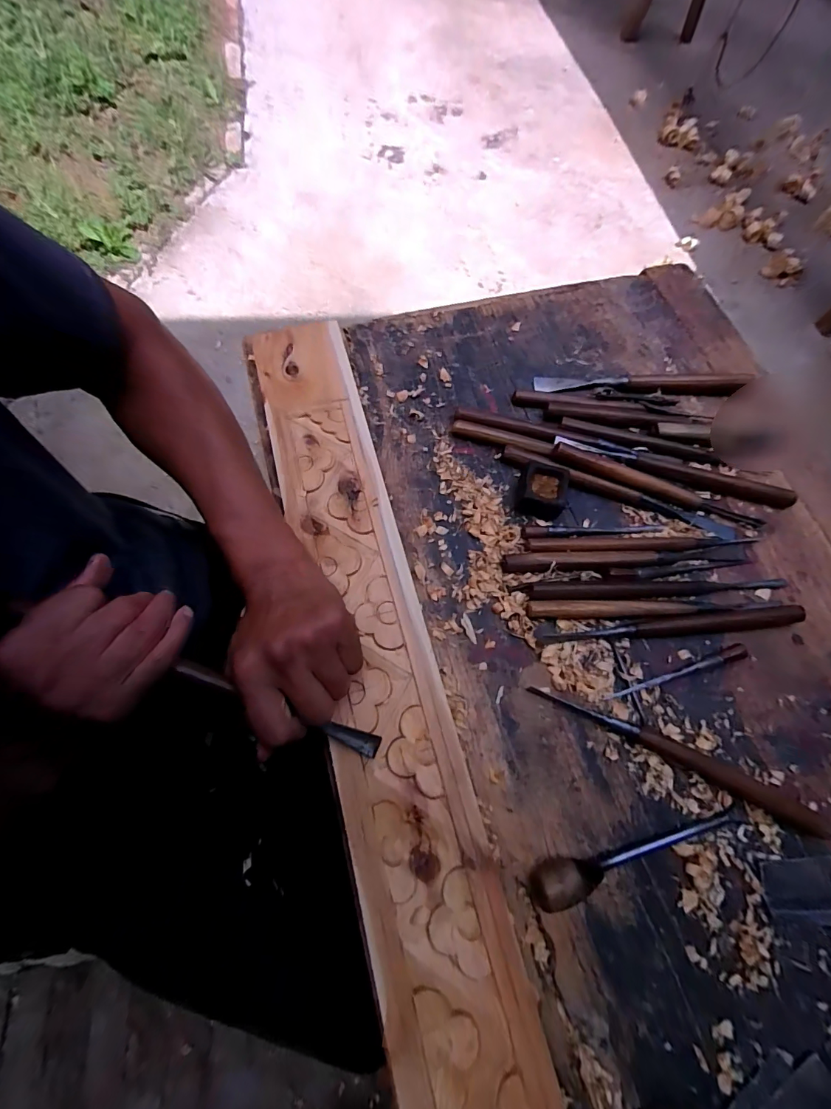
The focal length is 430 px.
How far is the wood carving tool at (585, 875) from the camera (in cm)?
32.4
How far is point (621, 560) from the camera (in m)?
0.413
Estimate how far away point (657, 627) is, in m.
0.391
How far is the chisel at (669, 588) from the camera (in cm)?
40.7
